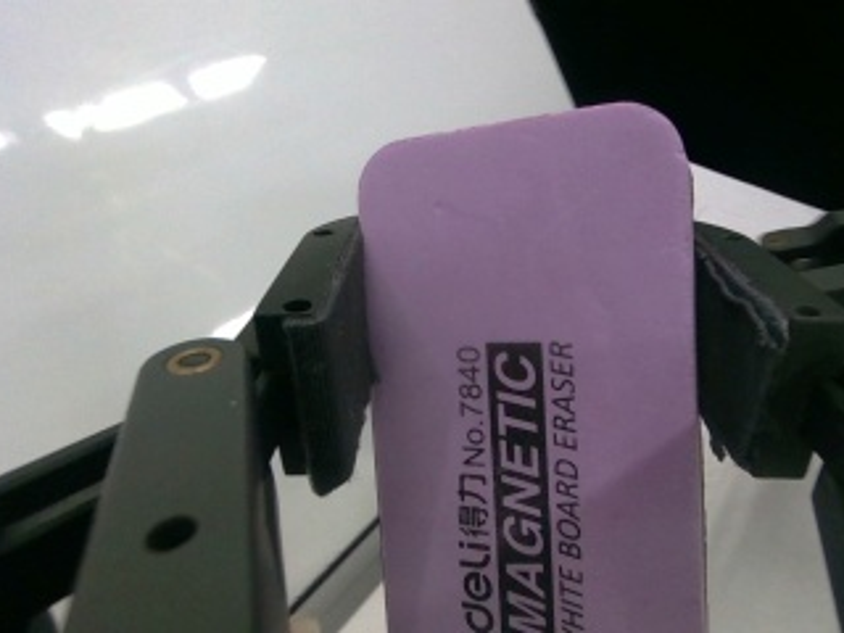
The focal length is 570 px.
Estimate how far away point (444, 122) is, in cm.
23.9
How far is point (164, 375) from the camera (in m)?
0.075
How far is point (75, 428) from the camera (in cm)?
14.3
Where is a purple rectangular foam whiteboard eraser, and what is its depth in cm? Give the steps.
Pixel: (528, 294)
Endpoints: (381, 378), (692, 366)
Apparent size = sqrt((692 - 381)^2 + (378 - 366)^2) = 311 px
Real size: about 5.3 cm
Distance from the camera = focal length * real size / apparent size = 570 * 5.3 / 311 = 9.7 cm
